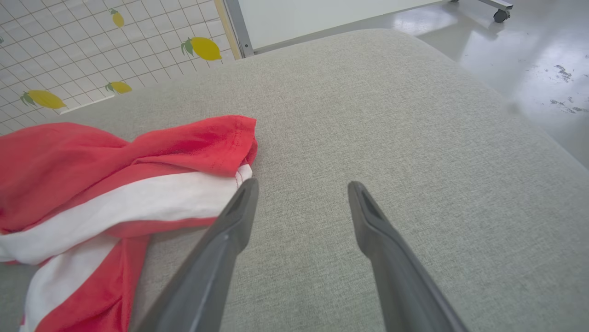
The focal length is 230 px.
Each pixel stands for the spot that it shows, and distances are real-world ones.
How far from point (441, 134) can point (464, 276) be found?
0.127 m

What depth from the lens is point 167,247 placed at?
175 millimetres

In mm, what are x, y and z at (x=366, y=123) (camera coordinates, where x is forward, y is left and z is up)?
(230, -72, 42)

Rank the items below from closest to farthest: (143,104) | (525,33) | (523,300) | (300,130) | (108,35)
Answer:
(523,300), (300,130), (143,104), (108,35), (525,33)

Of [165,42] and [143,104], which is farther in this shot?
[165,42]

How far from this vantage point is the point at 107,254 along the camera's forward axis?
15.5 cm

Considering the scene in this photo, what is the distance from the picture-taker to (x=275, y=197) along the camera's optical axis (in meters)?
0.188

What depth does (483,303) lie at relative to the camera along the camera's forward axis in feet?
0.431

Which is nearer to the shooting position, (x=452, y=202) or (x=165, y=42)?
(x=452, y=202)

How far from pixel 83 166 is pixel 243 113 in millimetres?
150

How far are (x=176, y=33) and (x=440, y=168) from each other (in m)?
0.837

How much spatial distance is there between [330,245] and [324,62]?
0.254 meters

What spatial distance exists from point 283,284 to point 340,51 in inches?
12.38

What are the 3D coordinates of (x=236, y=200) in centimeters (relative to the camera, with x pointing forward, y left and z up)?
(9.0, 2.3, -1.4)

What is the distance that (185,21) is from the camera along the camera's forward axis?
695 mm

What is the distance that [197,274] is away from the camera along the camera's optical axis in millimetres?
62

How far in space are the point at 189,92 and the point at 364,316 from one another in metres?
0.319

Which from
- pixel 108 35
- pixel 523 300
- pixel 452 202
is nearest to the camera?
pixel 523 300

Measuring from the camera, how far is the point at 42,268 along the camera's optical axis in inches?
5.41

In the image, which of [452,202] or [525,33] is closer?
[452,202]

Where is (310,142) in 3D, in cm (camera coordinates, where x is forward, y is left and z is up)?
(22.0, -1.6, 2.2)

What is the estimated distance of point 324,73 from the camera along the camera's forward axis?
29.8 centimetres

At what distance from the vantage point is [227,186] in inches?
6.99
